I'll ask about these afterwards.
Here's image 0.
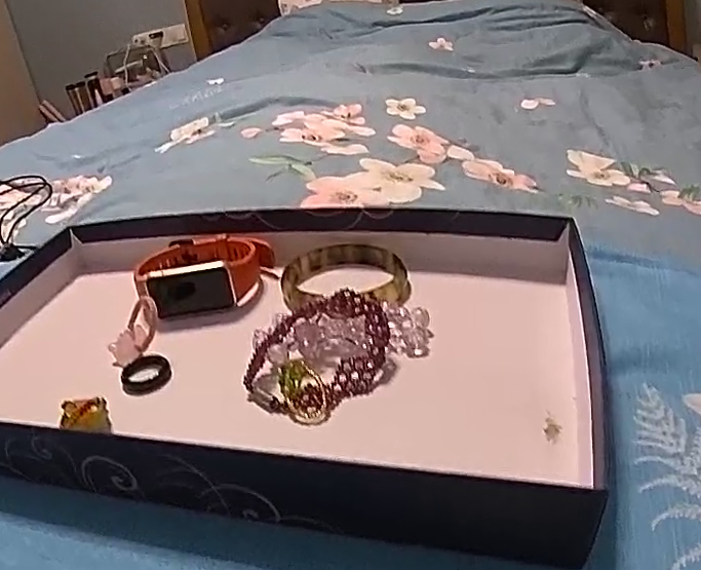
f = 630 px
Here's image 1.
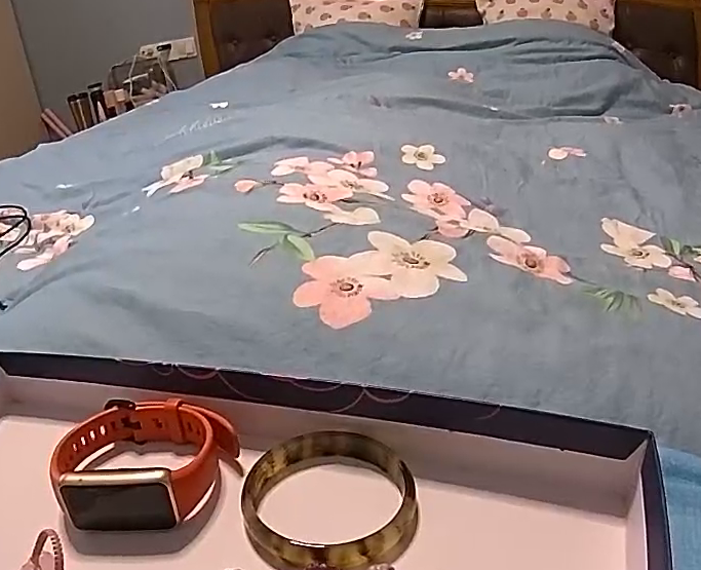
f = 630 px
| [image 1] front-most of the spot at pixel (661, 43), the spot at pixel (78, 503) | the spot at pixel (78, 503) |
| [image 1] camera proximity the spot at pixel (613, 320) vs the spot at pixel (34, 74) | the spot at pixel (613, 320) |
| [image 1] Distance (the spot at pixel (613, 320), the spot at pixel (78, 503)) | 416 mm |
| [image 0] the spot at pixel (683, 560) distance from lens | 159 mm |
